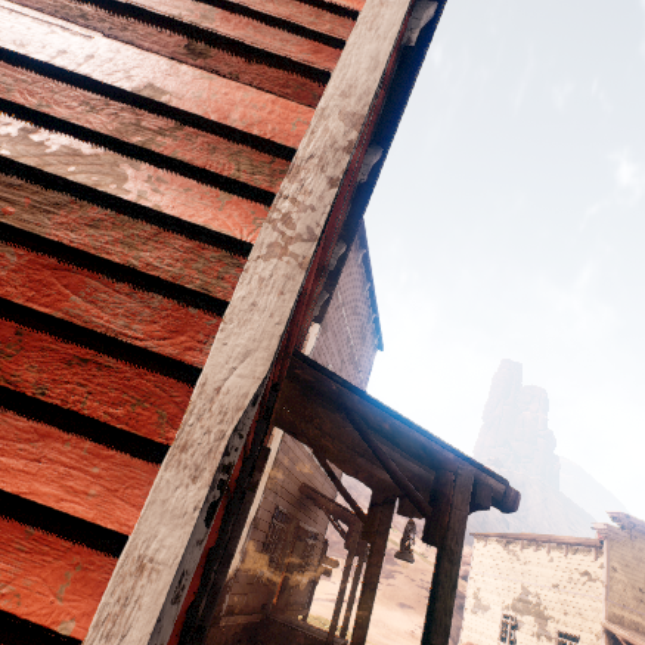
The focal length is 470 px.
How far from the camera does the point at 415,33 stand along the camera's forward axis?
3.93 meters

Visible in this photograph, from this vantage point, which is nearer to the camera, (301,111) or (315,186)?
(315,186)

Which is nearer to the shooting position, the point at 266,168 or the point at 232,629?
the point at 266,168

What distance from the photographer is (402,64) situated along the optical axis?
15.6 feet

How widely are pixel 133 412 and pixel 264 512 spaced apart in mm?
10440

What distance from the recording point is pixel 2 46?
64.2 inches

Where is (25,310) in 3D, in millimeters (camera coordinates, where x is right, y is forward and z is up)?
(-820, 1280, 35)

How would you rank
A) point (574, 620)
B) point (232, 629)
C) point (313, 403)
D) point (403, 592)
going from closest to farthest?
1. point (313, 403)
2. point (232, 629)
3. point (574, 620)
4. point (403, 592)

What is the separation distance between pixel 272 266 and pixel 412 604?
43234mm

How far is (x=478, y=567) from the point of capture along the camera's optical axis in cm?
2974

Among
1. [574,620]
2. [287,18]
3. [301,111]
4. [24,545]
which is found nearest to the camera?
[24,545]

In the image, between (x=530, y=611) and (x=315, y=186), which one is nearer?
(x=315, y=186)

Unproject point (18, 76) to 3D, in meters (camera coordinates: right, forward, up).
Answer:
(-1.07, 1.60, 0.87)

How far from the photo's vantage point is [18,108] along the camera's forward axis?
1.55 m

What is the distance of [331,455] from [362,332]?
11126 millimetres

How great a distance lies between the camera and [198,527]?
3.72 feet

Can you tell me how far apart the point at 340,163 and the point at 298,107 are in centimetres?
29

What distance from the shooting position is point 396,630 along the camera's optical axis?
31.9 meters

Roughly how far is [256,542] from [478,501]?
7783mm

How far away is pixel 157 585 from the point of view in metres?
1.06

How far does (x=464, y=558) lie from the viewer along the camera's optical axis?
53735 mm

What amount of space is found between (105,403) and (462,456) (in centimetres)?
385

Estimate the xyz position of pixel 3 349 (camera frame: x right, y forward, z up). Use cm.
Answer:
(-84, 123, -7)
